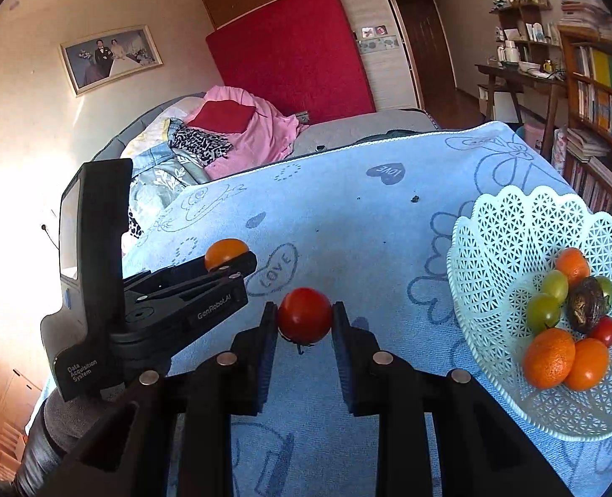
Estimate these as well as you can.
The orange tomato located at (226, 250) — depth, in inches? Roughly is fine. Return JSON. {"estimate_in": 8}
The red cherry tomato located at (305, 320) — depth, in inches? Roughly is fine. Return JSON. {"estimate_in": 4}
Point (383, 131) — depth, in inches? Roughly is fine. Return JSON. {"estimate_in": 61}
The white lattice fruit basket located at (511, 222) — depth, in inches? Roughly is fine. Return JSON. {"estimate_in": 7}
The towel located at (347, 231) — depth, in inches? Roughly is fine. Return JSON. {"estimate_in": 12}
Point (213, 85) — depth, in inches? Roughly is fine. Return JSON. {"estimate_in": 105}
